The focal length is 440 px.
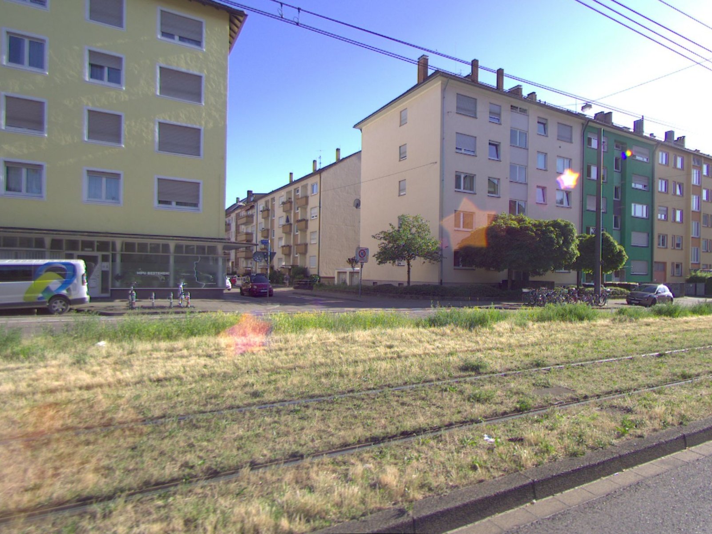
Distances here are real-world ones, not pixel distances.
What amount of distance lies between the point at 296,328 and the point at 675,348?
8052mm

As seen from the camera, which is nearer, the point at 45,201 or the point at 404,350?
the point at 404,350

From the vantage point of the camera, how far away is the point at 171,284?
77.4ft

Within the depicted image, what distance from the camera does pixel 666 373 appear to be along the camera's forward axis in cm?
642

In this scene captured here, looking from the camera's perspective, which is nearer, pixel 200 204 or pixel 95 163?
pixel 95 163

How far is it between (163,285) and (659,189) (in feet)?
165

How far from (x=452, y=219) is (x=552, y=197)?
11550mm

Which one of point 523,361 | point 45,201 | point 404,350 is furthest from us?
point 45,201

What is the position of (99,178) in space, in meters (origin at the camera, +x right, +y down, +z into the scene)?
(-12.64, -4.22, 22.41)

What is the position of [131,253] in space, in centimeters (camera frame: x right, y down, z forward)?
(-1367, -79, 2769)

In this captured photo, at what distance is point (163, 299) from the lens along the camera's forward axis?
884 inches

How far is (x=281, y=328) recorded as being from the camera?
1001cm

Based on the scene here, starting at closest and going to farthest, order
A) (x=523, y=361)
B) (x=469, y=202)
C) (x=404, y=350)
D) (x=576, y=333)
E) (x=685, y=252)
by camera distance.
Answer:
1. (x=523, y=361)
2. (x=404, y=350)
3. (x=576, y=333)
4. (x=469, y=202)
5. (x=685, y=252)

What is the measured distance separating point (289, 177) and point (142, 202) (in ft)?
162

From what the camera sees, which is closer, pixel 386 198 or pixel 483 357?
pixel 483 357

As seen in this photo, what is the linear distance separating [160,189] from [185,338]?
16917 millimetres

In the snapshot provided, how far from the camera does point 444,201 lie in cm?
3196

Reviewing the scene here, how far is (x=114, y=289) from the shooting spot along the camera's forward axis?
73.7 feet

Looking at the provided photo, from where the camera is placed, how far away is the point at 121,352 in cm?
764

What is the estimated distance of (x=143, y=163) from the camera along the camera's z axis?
23.0 meters

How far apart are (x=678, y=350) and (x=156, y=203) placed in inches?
903

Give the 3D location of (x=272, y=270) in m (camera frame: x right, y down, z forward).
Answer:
(-10.94, 0.47, 58.70)

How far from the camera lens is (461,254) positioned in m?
29.8
